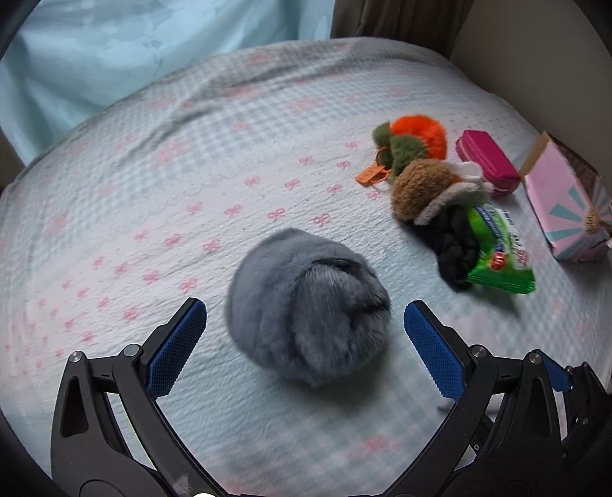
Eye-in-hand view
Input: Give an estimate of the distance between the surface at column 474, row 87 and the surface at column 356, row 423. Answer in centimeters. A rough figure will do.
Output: Approximately 87 centimeters.
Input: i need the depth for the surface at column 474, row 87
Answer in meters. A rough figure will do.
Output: Approximately 0.50 meters.
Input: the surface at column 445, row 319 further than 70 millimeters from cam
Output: Yes.
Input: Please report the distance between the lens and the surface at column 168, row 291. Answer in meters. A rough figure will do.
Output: Approximately 0.16 meters.
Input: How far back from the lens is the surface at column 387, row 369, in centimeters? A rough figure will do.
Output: Approximately 14 centimeters.
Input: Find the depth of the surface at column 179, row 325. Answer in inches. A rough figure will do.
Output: Approximately 3 inches.
